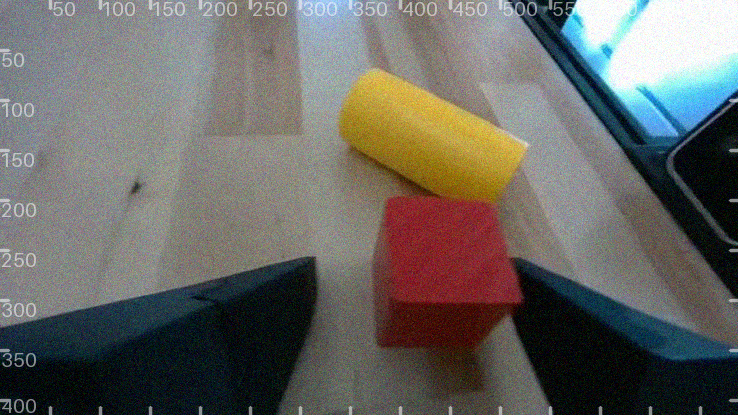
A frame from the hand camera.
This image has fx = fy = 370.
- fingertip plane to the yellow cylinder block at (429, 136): 0.9 inches
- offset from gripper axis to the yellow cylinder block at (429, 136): Right: 0.3 inches, up: 1.5 inches
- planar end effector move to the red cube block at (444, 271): Right: 0.2 inches, up: 0.6 inches
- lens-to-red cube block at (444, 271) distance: 3.3 inches
